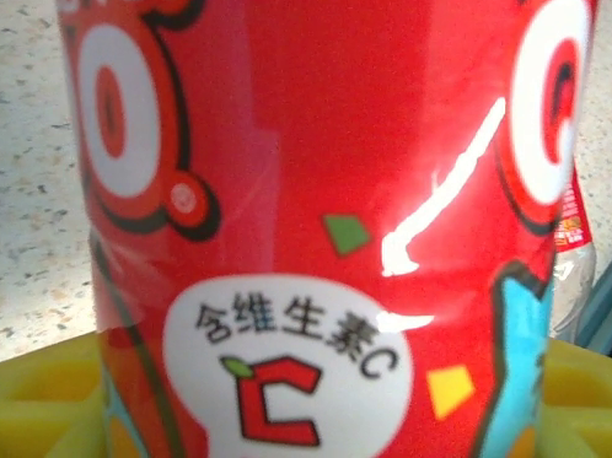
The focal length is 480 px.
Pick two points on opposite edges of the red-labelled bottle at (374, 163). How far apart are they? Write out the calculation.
Actual size ≈ 5.5 cm
Edges: (81, 163), (572, 163)
Size in the image = 572 - 81 = 491 px
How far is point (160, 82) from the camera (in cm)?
4.7
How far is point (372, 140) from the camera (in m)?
0.045
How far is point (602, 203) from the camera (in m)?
0.374
